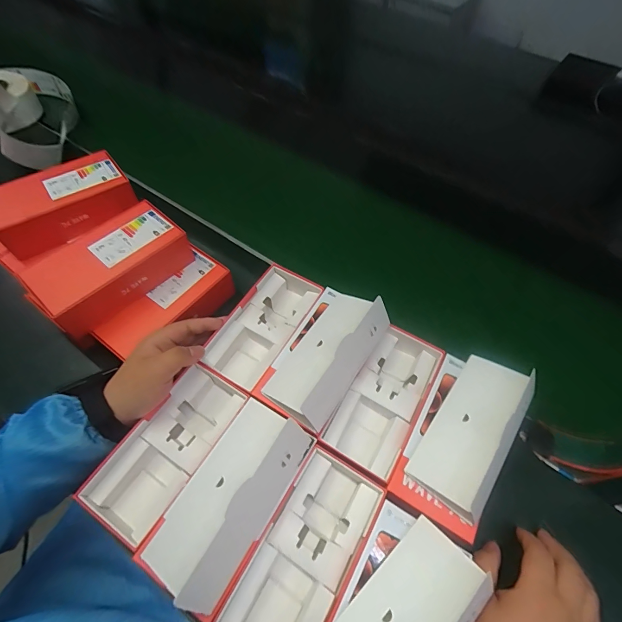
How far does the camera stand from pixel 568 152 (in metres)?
1.05

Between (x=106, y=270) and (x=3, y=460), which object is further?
(x=106, y=270)

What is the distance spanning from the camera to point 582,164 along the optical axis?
1.04 meters

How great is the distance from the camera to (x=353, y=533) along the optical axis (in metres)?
0.35

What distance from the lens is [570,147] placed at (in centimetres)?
104.4

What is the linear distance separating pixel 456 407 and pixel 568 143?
107.9cm

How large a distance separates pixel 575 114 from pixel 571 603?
3.945 ft

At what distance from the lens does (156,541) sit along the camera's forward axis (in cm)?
32.0

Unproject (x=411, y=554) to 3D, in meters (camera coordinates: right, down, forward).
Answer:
(0.091, 0.222, 0.318)

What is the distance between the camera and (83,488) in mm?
354

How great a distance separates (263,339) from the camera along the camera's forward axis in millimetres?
469

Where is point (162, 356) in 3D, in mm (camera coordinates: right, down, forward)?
(-164, 50, 386)

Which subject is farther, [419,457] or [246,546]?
[419,457]

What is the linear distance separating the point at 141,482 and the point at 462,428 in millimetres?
361

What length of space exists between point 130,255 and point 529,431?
0.56 metres

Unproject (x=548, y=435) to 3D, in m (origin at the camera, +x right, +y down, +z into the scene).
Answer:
(0.301, 0.159, 0.443)

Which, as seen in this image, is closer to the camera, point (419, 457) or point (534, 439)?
point (419, 457)

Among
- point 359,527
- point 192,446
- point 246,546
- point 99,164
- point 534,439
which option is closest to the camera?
point 246,546

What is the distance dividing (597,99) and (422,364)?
3.451 feet

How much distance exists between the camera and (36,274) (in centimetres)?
40.9

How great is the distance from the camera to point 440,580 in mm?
299

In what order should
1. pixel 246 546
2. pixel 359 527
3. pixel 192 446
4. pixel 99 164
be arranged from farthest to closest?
pixel 99 164 → pixel 192 446 → pixel 359 527 → pixel 246 546

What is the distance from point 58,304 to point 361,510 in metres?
0.40
